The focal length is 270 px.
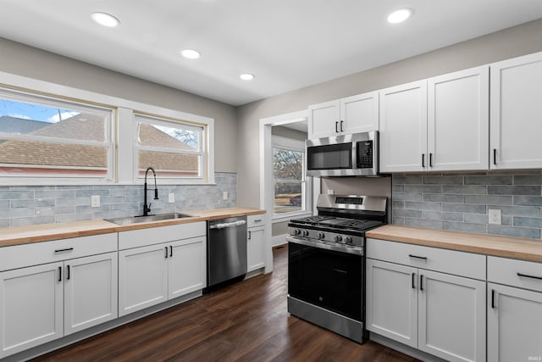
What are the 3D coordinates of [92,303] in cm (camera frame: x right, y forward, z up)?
(-147, 219, -101)

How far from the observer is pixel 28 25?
206 cm

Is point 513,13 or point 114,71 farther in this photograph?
point 114,71

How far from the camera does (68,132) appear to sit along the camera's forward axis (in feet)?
8.79

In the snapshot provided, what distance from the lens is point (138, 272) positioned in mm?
2480

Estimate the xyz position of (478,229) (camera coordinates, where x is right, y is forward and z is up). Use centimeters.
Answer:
(172, 220, -40)

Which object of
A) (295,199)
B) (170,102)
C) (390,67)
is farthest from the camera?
(295,199)

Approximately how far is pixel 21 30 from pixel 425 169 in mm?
3461

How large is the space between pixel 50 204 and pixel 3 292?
0.88 meters

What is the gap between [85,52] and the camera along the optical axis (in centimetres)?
248

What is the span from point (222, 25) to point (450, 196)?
94.6 inches

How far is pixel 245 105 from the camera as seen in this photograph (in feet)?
13.6

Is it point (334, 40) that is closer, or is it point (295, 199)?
point (334, 40)

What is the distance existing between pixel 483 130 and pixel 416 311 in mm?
1414

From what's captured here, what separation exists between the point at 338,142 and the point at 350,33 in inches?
37.5

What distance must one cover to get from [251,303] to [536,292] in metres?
2.29

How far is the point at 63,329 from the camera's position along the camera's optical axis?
6.72ft

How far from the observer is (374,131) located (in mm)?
2420

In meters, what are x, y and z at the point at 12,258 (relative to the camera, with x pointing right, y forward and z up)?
(-1.78, 1.83, -0.54)

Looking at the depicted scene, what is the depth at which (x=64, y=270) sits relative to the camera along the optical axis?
2.04 metres

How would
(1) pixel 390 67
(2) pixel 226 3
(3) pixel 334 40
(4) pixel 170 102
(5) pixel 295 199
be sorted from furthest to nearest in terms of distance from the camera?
(5) pixel 295 199, (4) pixel 170 102, (1) pixel 390 67, (3) pixel 334 40, (2) pixel 226 3

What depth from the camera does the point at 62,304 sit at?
6.70 ft

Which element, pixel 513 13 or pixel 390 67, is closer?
pixel 513 13
